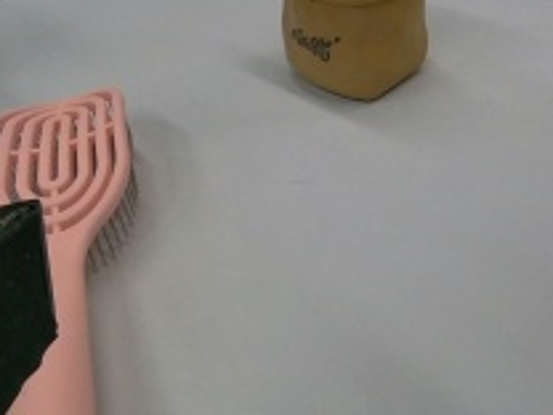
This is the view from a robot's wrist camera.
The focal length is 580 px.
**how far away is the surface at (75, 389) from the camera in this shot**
18.3cm.

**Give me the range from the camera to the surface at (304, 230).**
25.9cm.

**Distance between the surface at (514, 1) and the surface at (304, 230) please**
24.5cm.

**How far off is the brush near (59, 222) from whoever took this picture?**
24.6cm.

